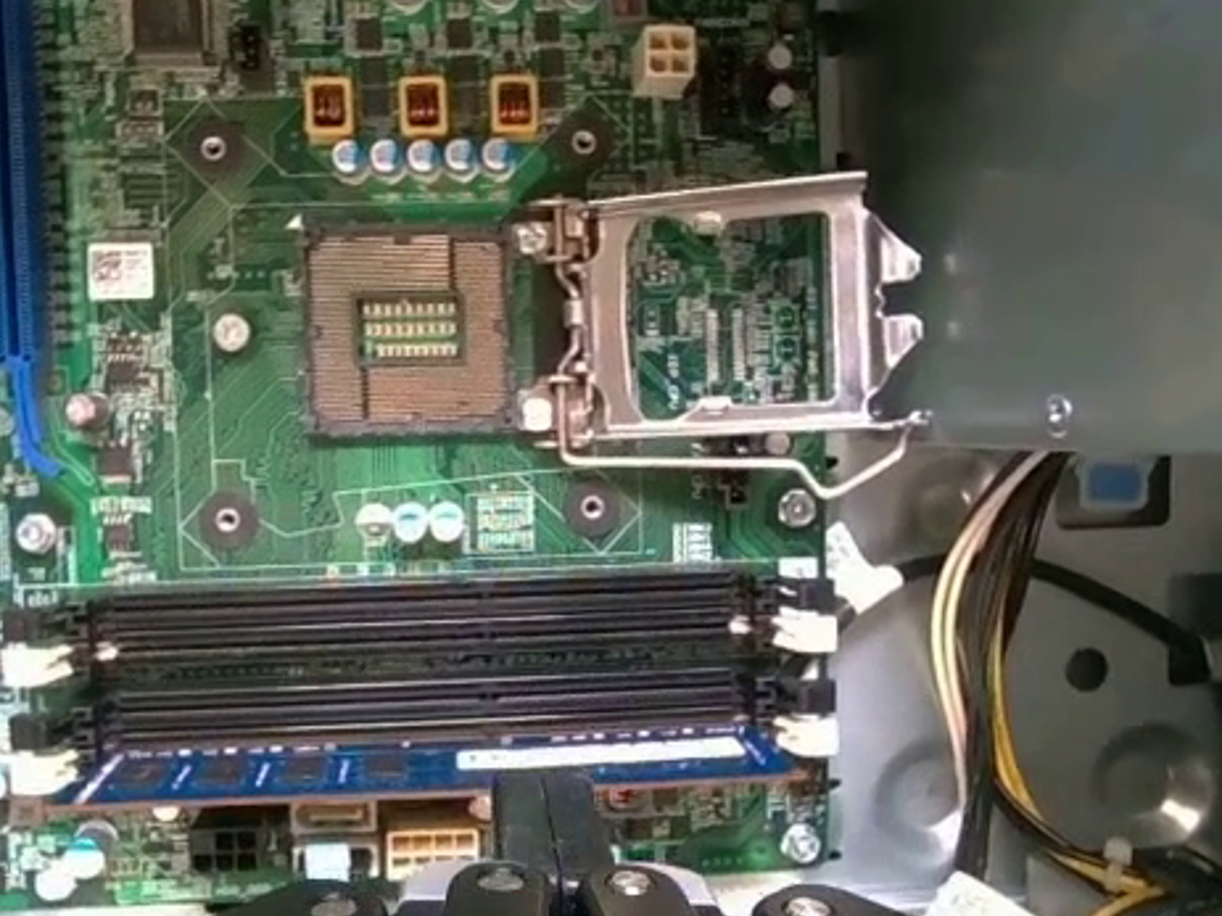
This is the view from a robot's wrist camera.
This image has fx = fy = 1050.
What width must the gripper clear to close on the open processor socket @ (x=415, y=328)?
4.0 centimetres
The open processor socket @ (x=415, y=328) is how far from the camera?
21.2 centimetres
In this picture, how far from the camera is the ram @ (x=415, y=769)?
19.5 centimetres
